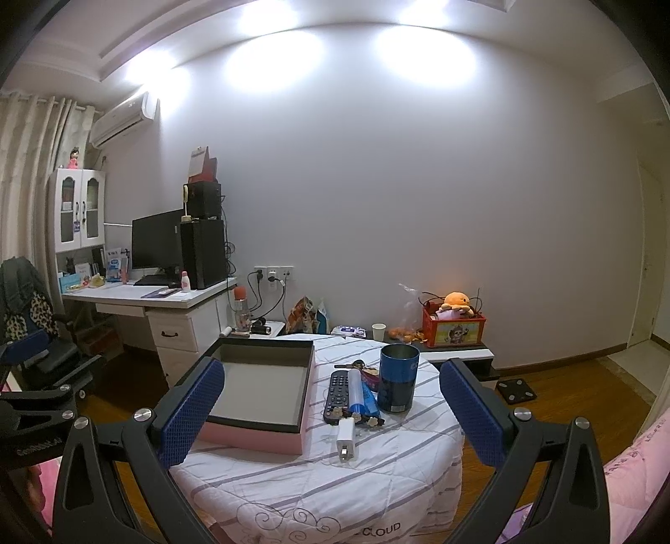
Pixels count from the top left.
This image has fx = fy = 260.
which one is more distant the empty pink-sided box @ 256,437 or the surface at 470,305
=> the surface at 470,305
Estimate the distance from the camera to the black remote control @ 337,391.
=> around 0.45 m
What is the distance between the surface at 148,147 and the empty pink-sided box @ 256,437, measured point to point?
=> around 2.12 m
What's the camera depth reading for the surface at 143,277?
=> around 1.51 m
